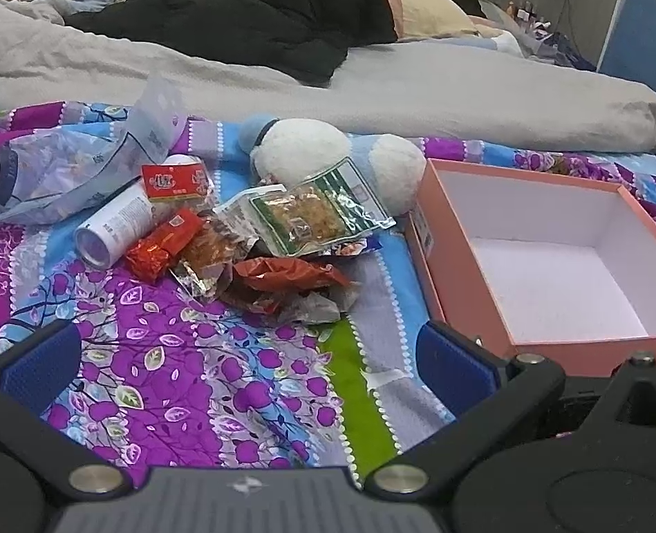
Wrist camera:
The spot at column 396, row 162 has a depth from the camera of 65.7 cm.
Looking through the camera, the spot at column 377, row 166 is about 65.7 cm away.
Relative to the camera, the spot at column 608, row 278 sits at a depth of 70.4 cm.
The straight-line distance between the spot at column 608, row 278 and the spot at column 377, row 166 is 39.8 cm.
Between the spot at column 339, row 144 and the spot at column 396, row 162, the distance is 7.8 cm.
